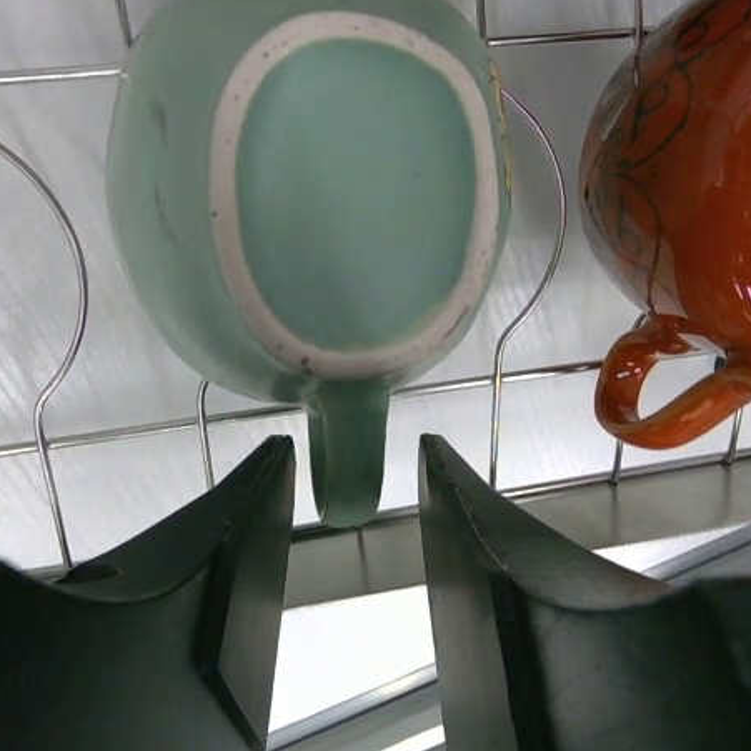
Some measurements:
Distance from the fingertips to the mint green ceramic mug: 2.9 inches.
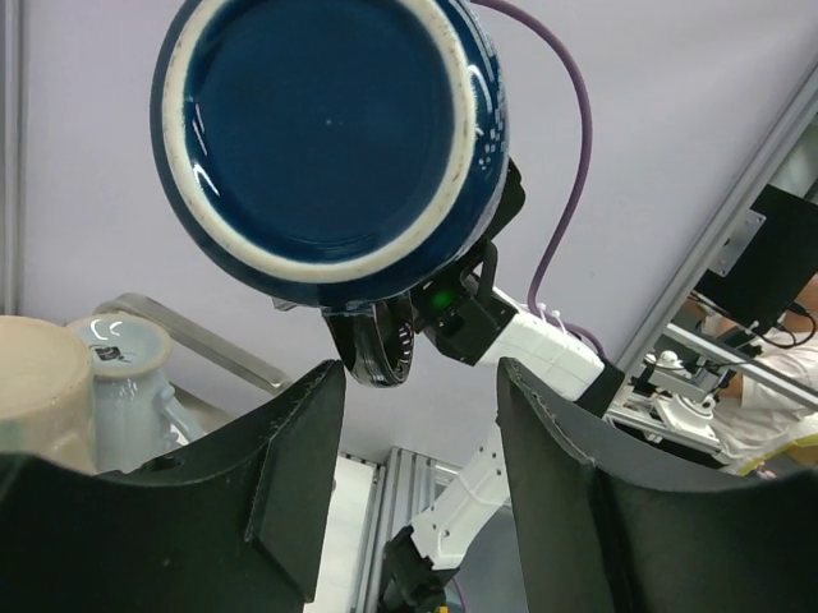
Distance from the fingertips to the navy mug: 2.8 inches.
